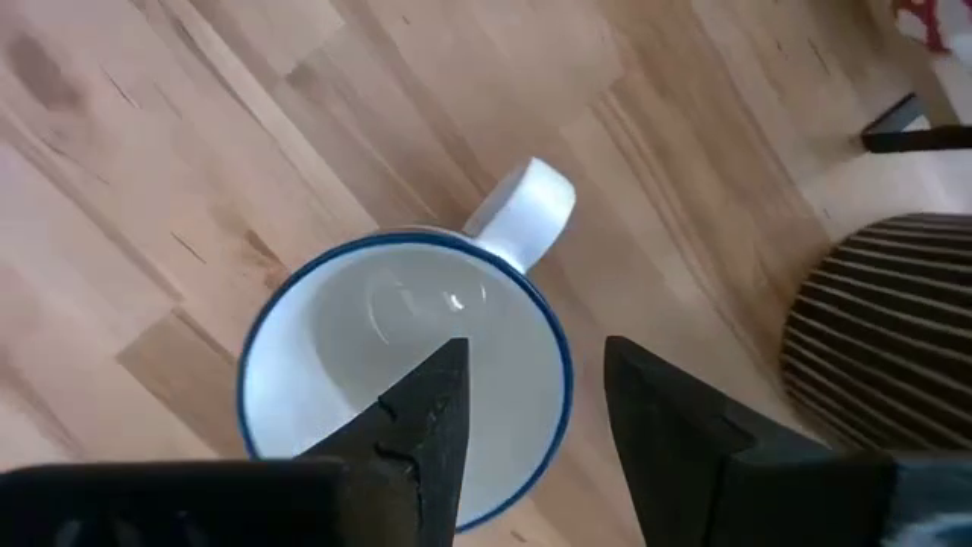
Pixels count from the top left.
What's the forward offset of the white handle from the fingertips along the tool axis? Answer in a sentence.
Answer:
Ignoring sideways offset, the white handle is ahead of the fingertips along the gripper's axis by 3 centimetres.
For alignment with the white handle, how much vertical motion in the tool frame does the gripper need? Answer in a sentence.
Answer:
The gripper's vertical error to the white handle, expressed in its own frame, is 2 centimetres up.
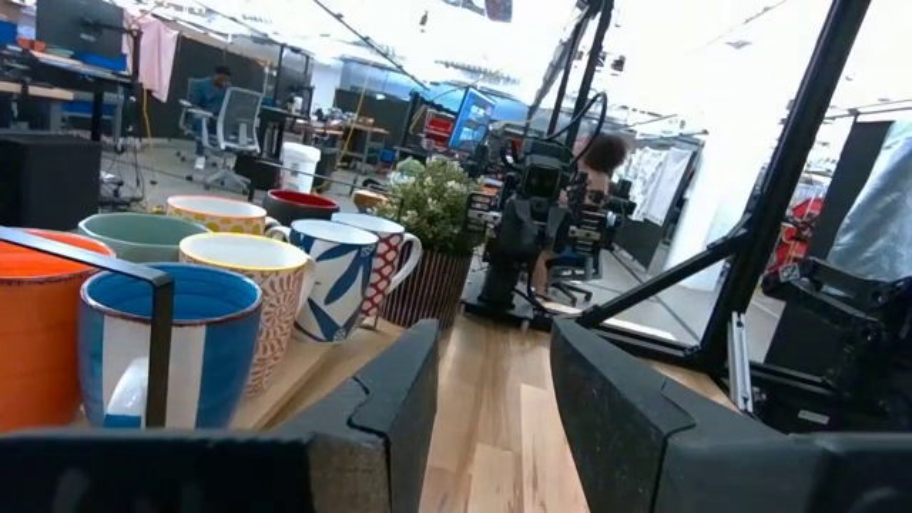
What's the forward offset of the black frame rail at pixel (14, 235) from the fingertips along the tool axis? Answer in a sentence.
Answer:
Ignoring sideways offset, the black frame rail at pixel (14, 235) is ahead of the fingertips along the gripper's axis by 10 centimetres.
